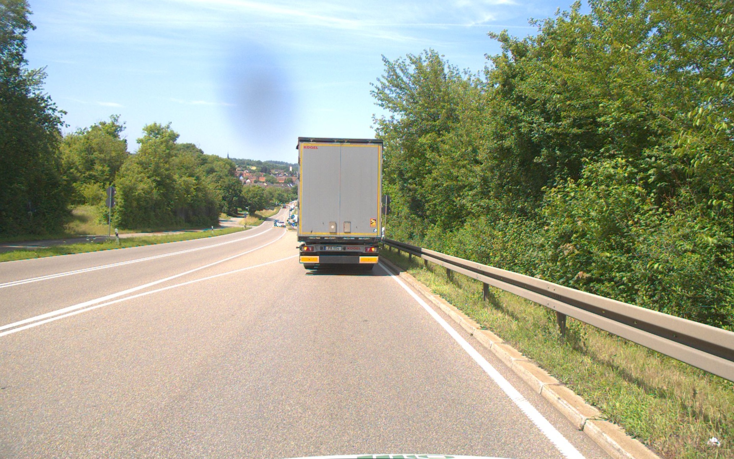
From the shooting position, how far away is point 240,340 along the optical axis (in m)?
8.06

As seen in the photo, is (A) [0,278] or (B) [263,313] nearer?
(B) [263,313]

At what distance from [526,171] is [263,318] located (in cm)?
1014

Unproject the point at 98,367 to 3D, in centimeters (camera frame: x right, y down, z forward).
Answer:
(-289, 141, 648)

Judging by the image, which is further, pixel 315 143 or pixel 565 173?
pixel 315 143

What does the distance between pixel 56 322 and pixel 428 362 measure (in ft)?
19.1

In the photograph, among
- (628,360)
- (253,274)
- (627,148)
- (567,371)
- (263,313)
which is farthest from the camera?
(253,274)

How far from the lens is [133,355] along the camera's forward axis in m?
7.12

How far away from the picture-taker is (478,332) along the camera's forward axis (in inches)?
338

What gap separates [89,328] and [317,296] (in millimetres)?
5184

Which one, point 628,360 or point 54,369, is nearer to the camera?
point 54,369

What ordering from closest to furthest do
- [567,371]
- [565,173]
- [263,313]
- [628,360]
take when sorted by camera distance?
[567,371]
[628,360]
[263,313]
[565,173]

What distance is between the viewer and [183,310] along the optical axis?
10728 millimetres

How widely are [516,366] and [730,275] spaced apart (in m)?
2.90

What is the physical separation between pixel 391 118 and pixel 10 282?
22.2 m

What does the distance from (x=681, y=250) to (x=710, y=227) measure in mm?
541

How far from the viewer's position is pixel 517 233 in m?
17.6

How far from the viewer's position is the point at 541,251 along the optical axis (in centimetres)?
1283

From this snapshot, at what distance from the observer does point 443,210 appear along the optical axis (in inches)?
1246

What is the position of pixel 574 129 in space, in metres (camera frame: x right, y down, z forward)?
(4.43, -2.02, 13.62)

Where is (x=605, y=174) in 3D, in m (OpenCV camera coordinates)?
(4.62, -0.97, 12.26)

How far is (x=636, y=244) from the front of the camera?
30.3 ft

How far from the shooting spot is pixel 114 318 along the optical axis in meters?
9.82
